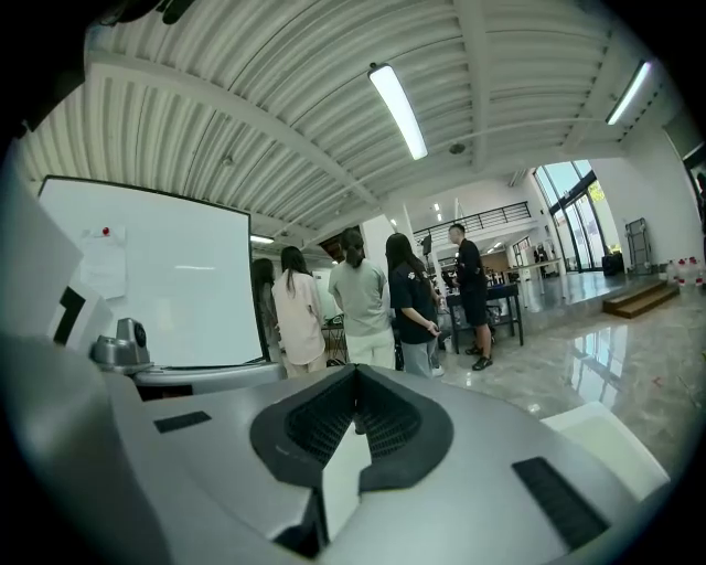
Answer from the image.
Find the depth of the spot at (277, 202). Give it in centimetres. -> 246.8 cm
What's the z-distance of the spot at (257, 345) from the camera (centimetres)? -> 81.3 cm
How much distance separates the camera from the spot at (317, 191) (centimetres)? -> 243.9 cm
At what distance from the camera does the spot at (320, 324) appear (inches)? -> 48.6 in
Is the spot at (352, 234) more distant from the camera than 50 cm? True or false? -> True
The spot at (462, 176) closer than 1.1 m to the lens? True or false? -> False
